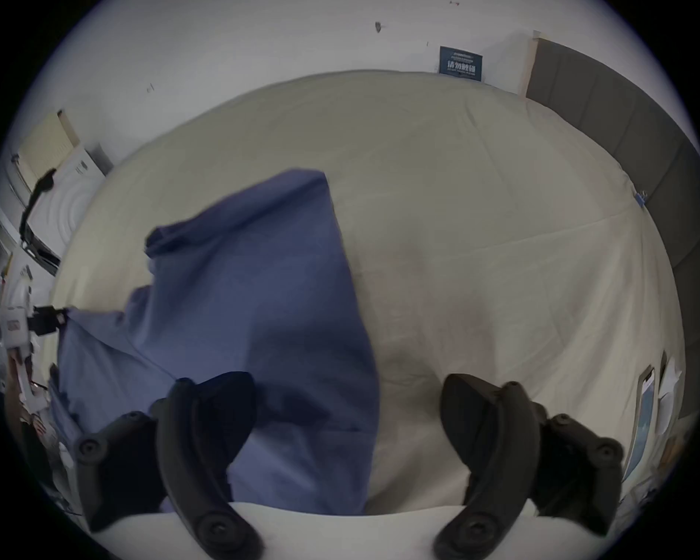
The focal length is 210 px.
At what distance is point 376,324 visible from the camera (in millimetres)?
112

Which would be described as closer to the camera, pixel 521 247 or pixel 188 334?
pixel 521 247

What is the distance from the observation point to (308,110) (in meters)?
0.24

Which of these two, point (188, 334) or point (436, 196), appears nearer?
point (436, 196)

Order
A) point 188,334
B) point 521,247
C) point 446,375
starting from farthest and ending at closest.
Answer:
point 188,334, point 521,247, point 446,375

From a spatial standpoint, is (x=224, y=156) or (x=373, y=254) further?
(x=224, y=156)

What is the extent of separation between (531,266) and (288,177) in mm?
208

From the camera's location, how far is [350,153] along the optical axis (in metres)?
0.17

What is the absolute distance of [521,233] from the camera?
0.13 m

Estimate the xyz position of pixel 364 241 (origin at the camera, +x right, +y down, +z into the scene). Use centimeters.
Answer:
(0.9, -2.4, 13.2)

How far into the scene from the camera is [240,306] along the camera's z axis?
184 millimetres

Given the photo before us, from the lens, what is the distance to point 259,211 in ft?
0.51

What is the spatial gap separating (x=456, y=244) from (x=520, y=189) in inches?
4.72

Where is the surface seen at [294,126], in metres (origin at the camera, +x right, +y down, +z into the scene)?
(-0.069, -0.191, 0.212)

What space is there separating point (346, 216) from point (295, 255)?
0.234 feet

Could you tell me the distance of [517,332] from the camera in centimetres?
10.2

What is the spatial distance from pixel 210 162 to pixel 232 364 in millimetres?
230

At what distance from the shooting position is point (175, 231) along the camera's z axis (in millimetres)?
151

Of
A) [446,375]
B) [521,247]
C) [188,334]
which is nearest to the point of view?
[446,375]

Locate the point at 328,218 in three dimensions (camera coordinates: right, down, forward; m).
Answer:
(-0.016, -0.047, 0.155)

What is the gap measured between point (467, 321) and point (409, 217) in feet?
0.26

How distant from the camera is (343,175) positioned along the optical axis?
6.31 inches
